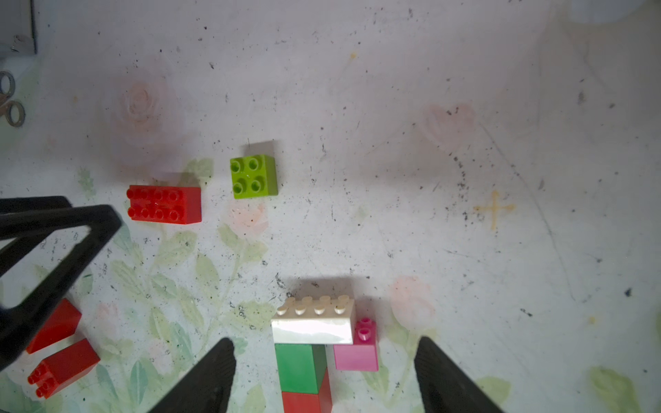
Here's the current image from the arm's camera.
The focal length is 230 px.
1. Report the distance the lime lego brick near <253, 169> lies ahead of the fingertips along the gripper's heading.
11.5 centimeters
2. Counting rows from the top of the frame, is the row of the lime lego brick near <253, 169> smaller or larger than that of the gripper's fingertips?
smaller
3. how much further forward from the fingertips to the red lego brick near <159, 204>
12.8 centimeters
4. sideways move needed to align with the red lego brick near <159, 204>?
left 15.1 centimeters
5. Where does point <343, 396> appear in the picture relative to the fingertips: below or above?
below
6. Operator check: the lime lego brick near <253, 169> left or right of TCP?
left
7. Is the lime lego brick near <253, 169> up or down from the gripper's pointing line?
up
